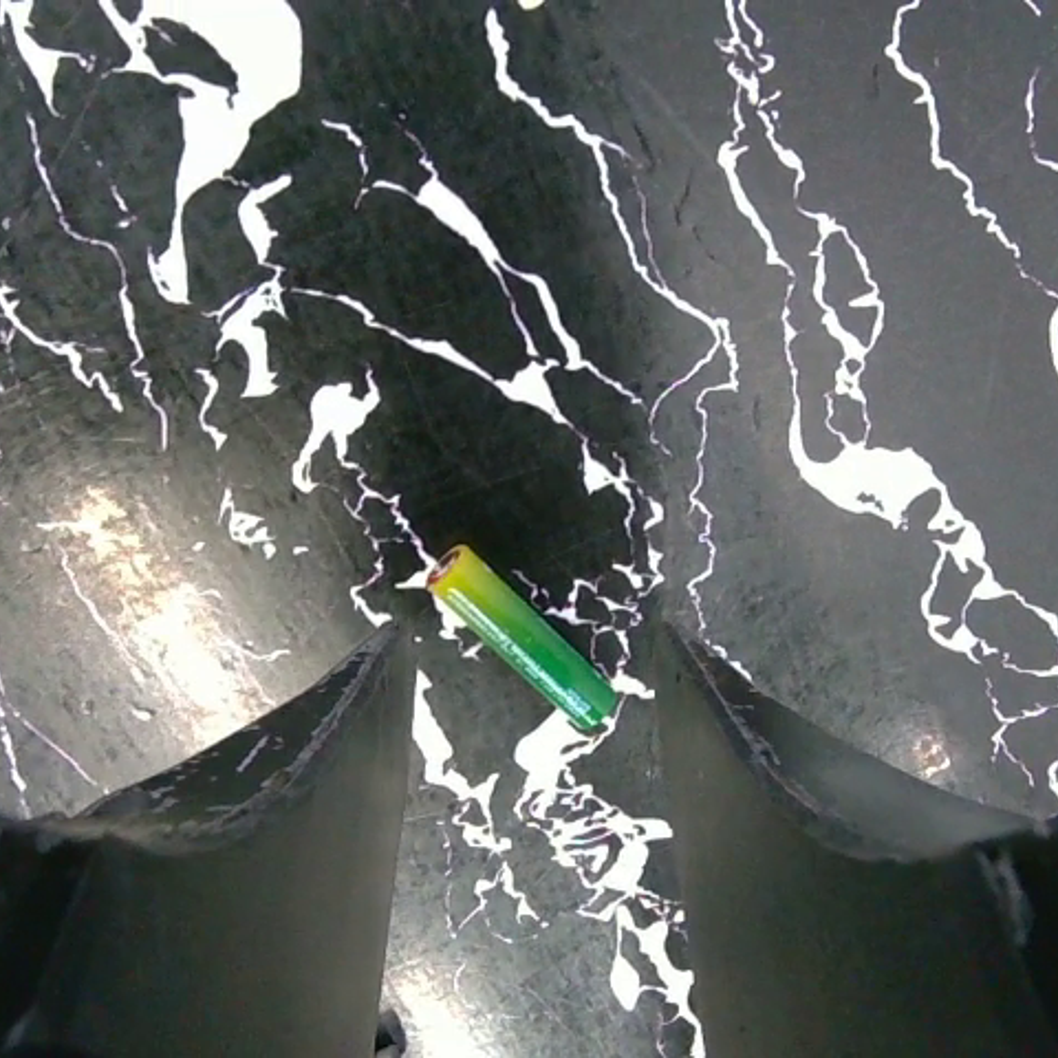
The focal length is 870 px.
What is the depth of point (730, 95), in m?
0.144
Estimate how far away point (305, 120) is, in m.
0.136
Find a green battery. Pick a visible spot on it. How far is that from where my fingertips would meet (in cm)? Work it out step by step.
Where the fingertips would meet: pixel (538, 651), depth ≈ 14.9 cm
Green battery: pixel (463, 583), depth ≈ 15.4 cm
Forward = object depth - fingertip depth = 15.4 - 14.9 = 0.5 cm
Right of the fingertips ≈ -1.3 cm
Down from the fingertips ≈ -1.1 cm
Distance = √(forward² + right² + down²) = √(0.5² + (-1.3)² + (-1.1)²) = 1.8 cm
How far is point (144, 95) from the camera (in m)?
0.131
